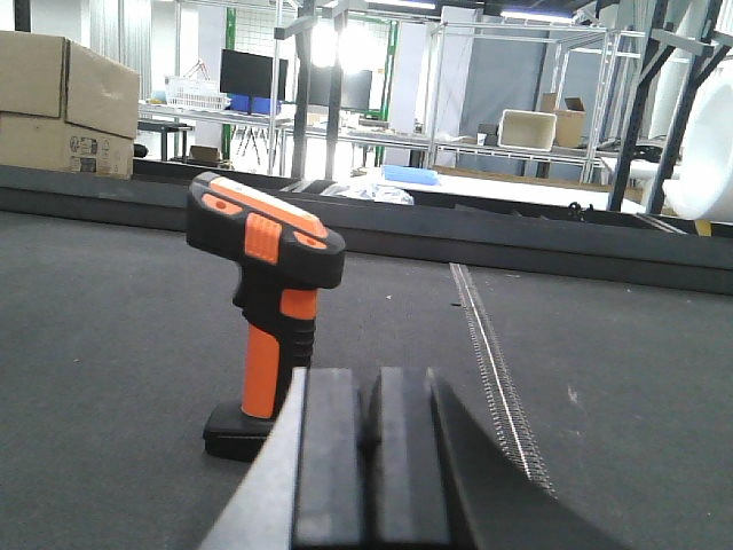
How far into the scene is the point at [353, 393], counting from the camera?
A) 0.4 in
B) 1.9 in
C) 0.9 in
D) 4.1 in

D

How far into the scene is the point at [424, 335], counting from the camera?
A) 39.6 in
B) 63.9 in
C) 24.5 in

C

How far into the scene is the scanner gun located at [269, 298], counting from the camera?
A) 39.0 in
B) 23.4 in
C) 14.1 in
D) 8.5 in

C

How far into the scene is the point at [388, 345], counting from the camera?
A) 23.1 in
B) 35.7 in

A

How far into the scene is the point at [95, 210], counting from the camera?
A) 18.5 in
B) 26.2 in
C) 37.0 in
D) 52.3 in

C

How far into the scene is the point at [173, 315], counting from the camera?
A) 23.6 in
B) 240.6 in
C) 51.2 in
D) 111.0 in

A

